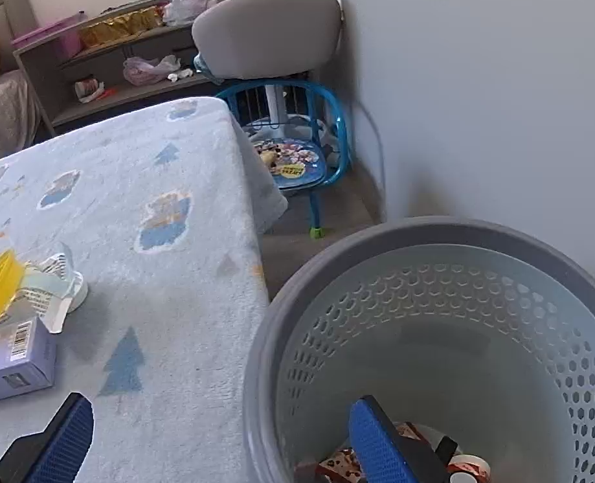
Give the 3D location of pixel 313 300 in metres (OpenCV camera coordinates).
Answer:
(0.010, 0.036, 0.245)

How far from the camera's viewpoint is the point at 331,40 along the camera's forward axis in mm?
907

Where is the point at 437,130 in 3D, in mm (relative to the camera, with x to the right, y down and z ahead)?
(230, -181, 601)

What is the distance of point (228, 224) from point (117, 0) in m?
1.78

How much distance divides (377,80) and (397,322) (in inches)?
25.44

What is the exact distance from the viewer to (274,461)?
0.15m

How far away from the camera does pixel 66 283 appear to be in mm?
245

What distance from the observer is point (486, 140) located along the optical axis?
46.5 centimetres

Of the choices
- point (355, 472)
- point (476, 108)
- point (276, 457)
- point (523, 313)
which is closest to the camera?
point (276, 457)

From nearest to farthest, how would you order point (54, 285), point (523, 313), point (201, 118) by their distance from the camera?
point (54, 285), point (523, 313), point (201, 118)

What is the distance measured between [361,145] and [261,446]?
0.97m

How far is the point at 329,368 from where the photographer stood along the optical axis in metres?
0.30

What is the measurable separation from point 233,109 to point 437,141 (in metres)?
0.61

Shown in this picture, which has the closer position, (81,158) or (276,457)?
(276,457)

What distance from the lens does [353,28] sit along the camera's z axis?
847 millimetres

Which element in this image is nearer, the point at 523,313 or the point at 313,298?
the point at 313,298

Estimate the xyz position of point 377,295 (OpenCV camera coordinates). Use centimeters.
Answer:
(6.1, 4.0, 29.7)

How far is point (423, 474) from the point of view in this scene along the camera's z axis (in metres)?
0.08

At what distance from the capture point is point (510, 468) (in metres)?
0.29

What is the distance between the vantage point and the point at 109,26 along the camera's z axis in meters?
1.43

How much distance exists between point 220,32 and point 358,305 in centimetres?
76.8

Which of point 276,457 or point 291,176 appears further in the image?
point 291,176

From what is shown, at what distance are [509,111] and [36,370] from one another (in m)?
0.52
